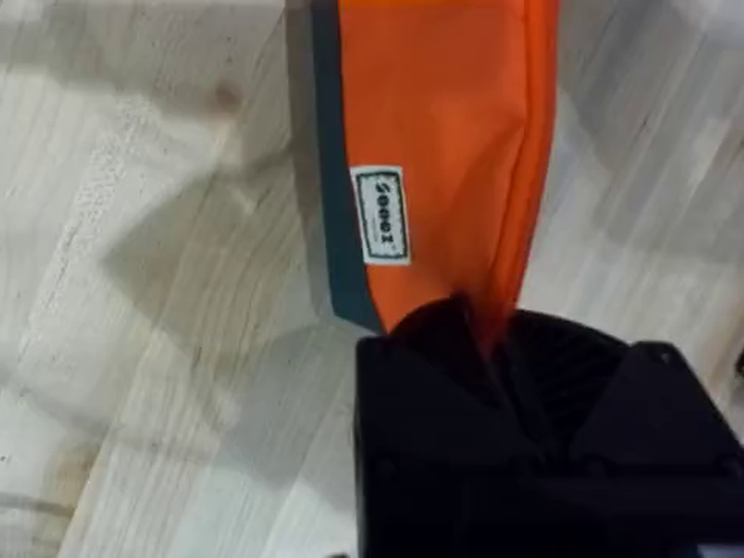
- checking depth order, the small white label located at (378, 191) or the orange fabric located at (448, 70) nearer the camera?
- The orange fabric is closer to the camera.
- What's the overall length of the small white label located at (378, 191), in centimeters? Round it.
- Probably 4 cm.
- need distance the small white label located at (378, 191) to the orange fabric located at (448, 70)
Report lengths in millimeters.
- Straight line: 51 mm.
